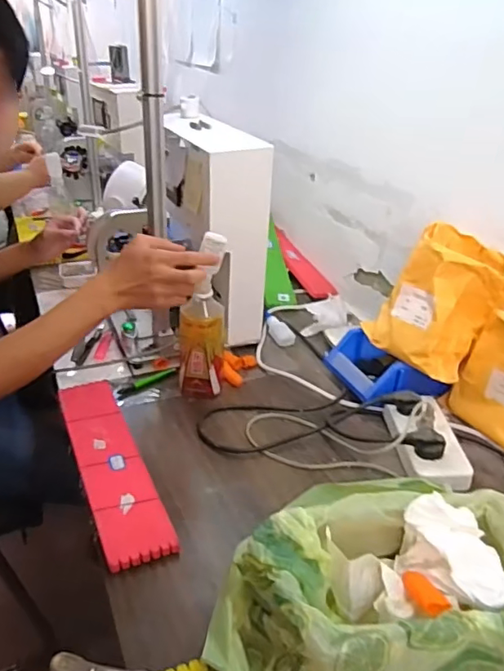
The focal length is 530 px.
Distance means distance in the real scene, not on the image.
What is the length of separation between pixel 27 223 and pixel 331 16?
92.5cm

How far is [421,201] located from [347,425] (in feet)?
1.286

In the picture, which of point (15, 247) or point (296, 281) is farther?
point (296, 281)

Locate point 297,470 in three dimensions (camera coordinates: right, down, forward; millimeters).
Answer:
(57, 178, 699)

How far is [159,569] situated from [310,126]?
938mm

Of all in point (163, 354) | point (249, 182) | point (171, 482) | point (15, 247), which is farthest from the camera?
point (15, 247)

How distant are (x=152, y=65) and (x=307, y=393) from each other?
20.49 inches

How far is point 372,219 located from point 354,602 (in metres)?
0.715

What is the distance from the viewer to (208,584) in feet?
1.800

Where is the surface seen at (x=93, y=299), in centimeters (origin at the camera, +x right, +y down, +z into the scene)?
(-20.9, -4.7, 68.2)

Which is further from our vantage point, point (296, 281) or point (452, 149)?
point (296, 281)

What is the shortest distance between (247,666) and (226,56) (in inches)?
56.05

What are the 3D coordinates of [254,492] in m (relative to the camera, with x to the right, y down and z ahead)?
(0.001, 0.198, 0.663)

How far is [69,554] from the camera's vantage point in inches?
40.18

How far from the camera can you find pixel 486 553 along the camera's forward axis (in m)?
0.500

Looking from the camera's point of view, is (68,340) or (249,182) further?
(249,182)

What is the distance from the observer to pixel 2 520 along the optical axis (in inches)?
33.50

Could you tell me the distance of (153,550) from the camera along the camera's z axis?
563 millimetres

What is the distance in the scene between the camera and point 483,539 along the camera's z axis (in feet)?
1.718

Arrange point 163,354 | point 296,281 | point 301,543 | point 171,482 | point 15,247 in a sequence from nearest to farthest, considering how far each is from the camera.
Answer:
point 301,543, point 171,482, point 163,354, point 15,247, point 296,281

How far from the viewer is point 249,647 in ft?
1.536

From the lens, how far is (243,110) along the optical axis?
1398mm

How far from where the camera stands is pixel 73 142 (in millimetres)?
1587
